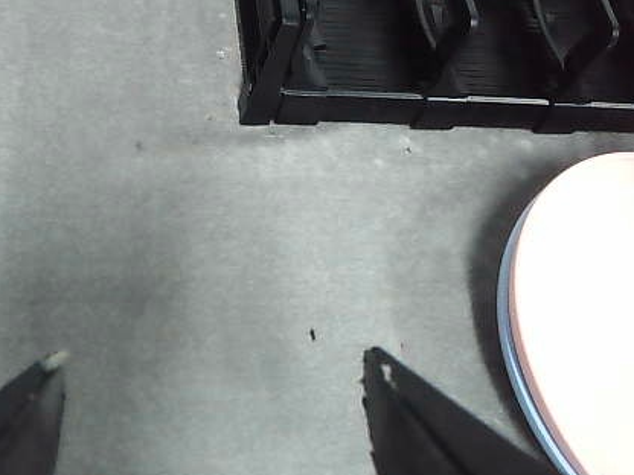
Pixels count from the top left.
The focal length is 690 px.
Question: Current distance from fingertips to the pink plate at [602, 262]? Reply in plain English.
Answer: Straight-line range from the fingertips to the pink plate at [602, 262]: 12.3 inches.

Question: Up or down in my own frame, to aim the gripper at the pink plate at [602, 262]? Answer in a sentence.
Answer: For pointing at the pink plate at [602, 262], the required vertical shift in the end effector's frame is down.

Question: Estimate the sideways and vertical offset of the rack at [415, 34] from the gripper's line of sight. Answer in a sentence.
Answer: Relative to where the gripper currently aims, the rack at [415, 34] lies 4.4 inches right and 1.0 inches up.

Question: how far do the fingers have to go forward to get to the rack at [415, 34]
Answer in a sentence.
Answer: Along the gripper's pointing direction, the rack at [415, 34] lies ahead of the fingertips by 11.5 inches.

